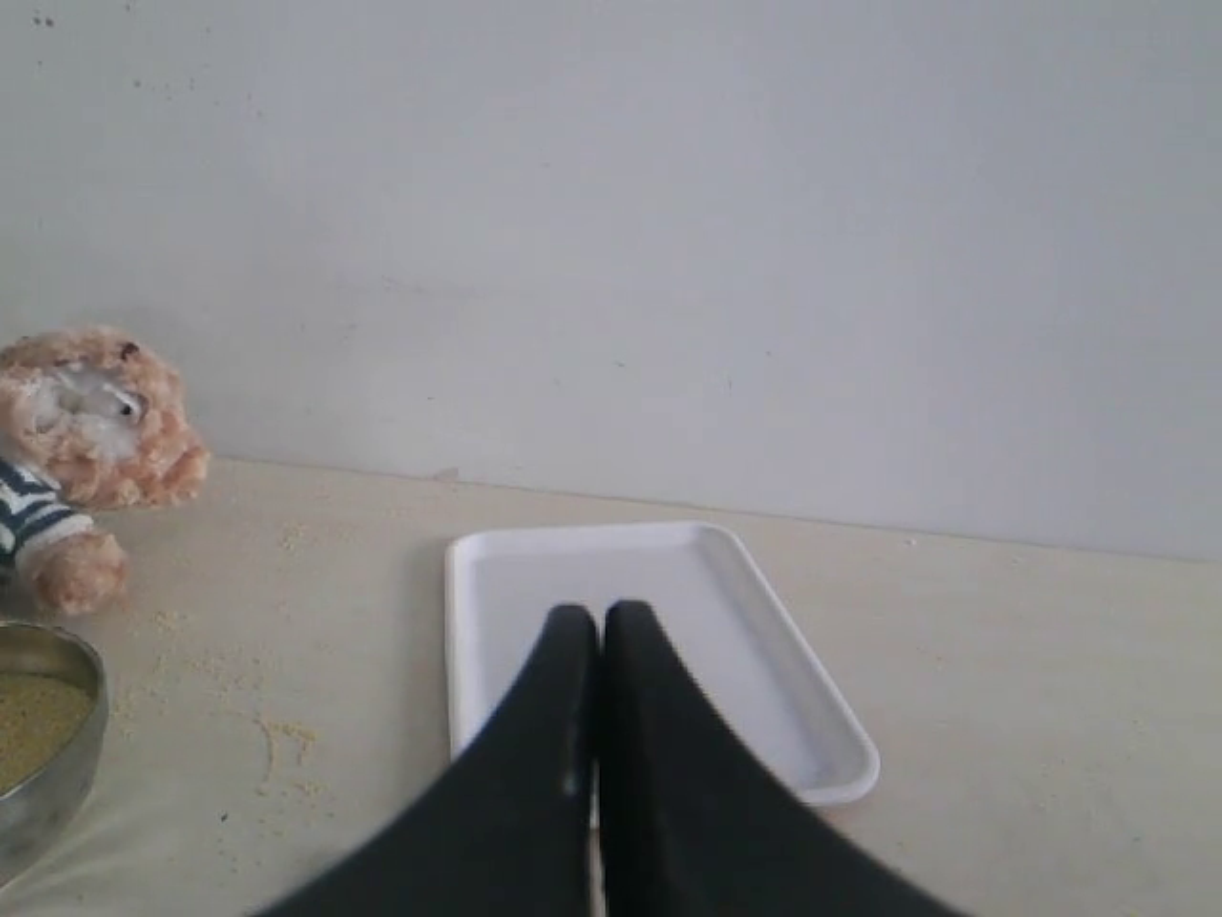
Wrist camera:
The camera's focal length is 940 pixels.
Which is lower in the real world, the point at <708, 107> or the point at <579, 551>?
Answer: The point at <579, 551>
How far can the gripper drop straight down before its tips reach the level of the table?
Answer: 24.0 cm
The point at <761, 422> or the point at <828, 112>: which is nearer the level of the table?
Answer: The point at <761, 422>
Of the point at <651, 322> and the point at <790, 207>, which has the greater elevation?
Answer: The point at <790, 207>
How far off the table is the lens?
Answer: 31.3 cm
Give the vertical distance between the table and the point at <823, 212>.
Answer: 22.5 cm
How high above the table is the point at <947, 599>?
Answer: 0.0 cm
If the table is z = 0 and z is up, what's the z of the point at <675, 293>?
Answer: 16.4 cm
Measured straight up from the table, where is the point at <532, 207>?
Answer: 21.5 cm
